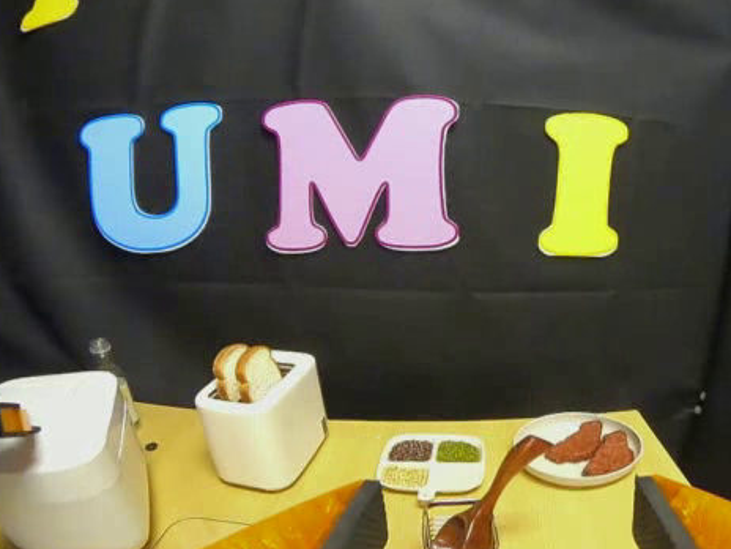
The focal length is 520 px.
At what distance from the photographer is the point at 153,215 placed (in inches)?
37.66

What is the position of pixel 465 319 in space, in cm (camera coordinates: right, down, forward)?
(18.3, 9.5, 91.3)

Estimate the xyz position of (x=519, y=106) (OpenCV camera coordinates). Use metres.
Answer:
(0.263, -0.345, 0.828)

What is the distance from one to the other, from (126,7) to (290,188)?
25.11 inches

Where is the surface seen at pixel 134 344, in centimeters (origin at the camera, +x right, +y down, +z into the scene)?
(-52.9, 17.4, 102.9)

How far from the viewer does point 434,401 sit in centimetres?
95.3

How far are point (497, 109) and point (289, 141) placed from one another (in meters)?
0.385

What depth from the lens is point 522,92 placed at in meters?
0.822

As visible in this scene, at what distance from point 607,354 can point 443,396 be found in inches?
13.31

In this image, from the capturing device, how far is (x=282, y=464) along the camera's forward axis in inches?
26.27

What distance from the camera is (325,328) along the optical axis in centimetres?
95.5

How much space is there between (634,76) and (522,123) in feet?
0.841

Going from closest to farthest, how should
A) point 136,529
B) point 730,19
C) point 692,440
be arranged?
point 136,529 < point 730,19 < point 692,440

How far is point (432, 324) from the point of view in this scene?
36.34 inches

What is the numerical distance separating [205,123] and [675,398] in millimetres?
1156

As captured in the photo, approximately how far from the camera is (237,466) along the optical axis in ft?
2.156

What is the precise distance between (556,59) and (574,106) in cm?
11.0

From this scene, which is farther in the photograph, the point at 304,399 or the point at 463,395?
the point at 463,395

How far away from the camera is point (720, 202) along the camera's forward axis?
80.4 cm

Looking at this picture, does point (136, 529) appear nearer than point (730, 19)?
Yes

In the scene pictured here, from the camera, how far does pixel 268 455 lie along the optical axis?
0.651m

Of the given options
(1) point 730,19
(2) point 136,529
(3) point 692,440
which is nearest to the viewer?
(2) point 136,529
